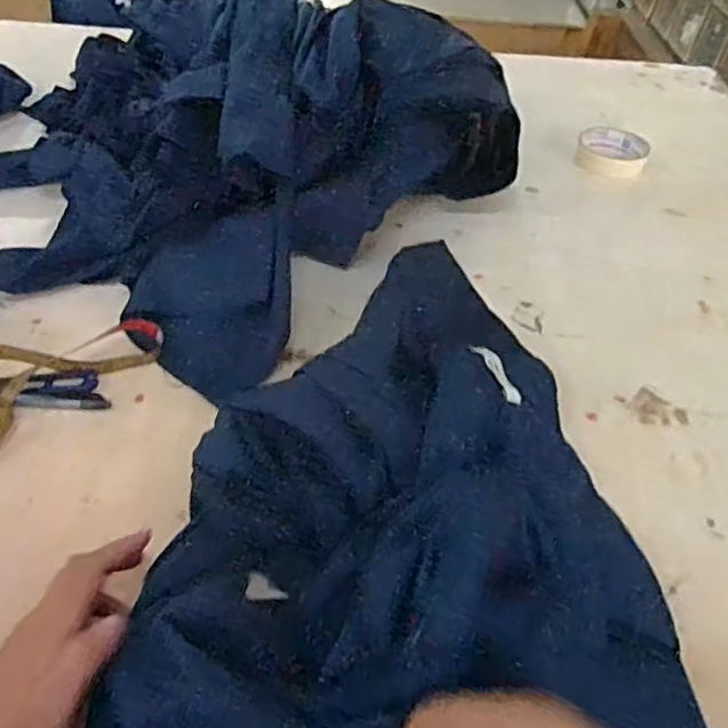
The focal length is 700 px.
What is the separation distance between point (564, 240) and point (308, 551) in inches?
19.46

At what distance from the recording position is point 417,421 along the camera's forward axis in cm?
51.9

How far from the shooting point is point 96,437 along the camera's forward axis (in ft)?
1.728

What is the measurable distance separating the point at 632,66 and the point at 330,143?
2.197 ft

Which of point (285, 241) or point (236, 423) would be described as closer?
point (236, 423)

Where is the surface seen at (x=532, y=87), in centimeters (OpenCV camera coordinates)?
(23.5, -40.6, 104.2)

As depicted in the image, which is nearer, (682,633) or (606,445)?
(682,633)

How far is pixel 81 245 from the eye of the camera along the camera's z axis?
64.1 cm

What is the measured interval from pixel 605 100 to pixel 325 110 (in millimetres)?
541

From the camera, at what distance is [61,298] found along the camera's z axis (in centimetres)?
62.2

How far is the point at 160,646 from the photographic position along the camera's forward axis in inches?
15.44

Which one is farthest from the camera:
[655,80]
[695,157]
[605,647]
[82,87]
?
[655,80]

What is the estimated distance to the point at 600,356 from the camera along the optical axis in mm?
665

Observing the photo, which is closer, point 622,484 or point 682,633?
point 682,633

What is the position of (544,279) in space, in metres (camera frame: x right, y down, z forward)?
(0.174, -0.089, 0.741)

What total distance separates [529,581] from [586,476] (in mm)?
141

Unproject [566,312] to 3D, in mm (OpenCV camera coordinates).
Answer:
(184, -53, 704)

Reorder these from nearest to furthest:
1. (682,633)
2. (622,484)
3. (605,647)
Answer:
(605,647)
(682,633)
(622,484)

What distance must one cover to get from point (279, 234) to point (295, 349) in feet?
0.342

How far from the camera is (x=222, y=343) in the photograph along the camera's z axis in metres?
0.589

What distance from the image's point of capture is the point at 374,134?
2.297 feet

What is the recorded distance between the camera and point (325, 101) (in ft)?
2.207

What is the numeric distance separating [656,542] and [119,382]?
1.362 ft
